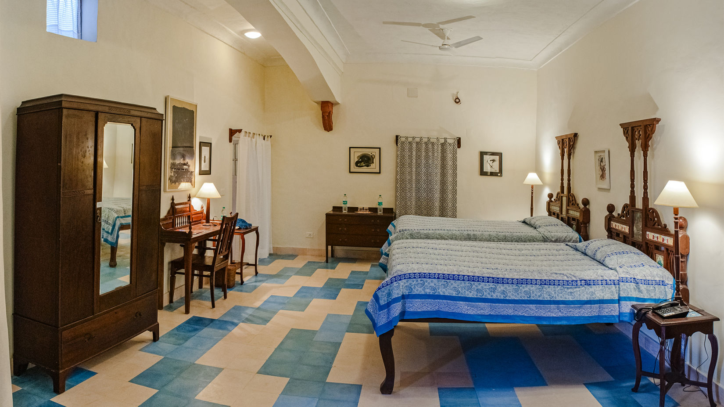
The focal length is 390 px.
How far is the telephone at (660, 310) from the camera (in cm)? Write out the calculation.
Edge pixels: (635, 313), (689, 309)
True span across the line of sight: about 35.5 cm
Span in pixels = sqrt((689 - 635)^2 + (313 - 309)^2) = 54 px
Depth = focal length * true span / span in pixels = 390 * 35.5 / 54 = 256.4 cm
